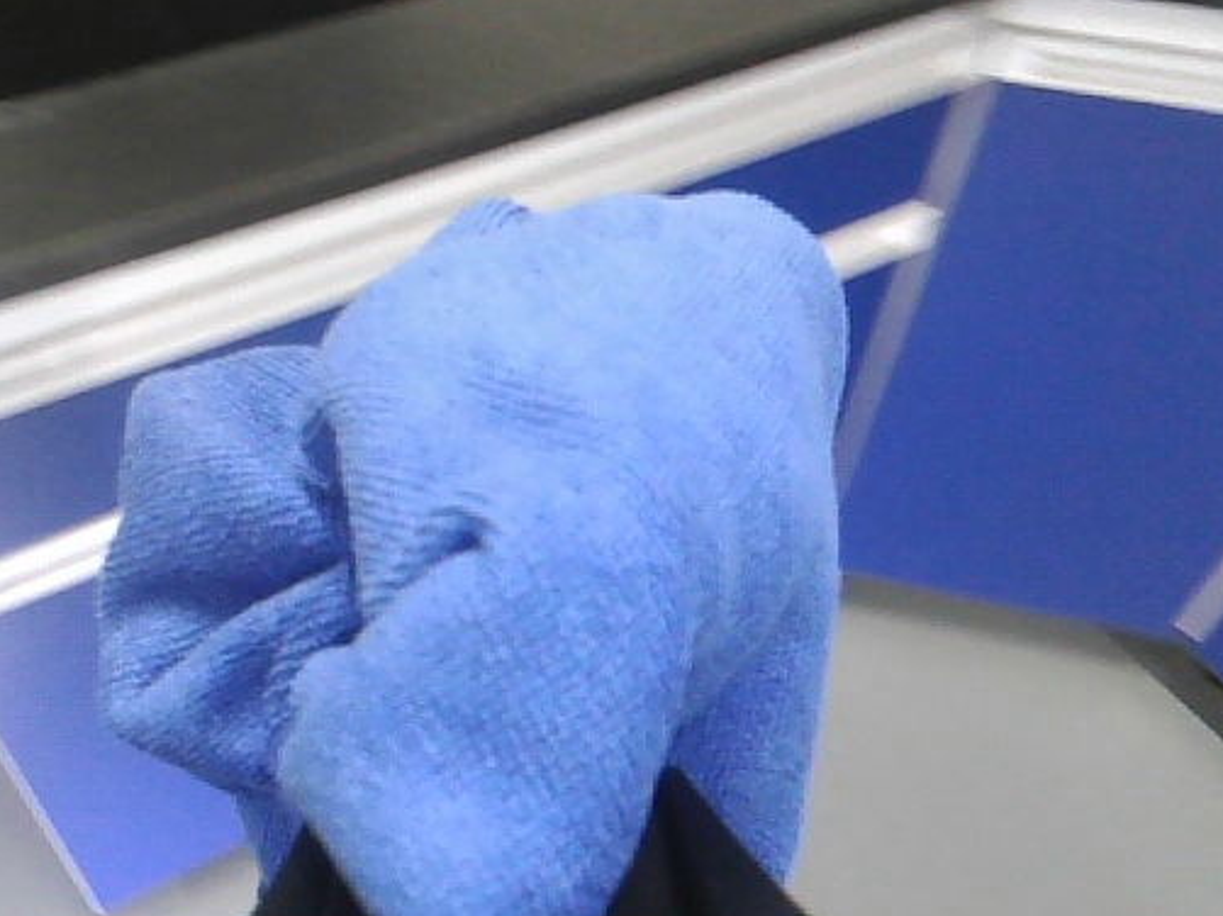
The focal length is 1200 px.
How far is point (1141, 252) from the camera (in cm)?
94.9
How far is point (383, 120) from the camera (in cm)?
64.2
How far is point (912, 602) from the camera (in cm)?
136.3
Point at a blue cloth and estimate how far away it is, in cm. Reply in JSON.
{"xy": [461, 563], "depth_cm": 9.0}
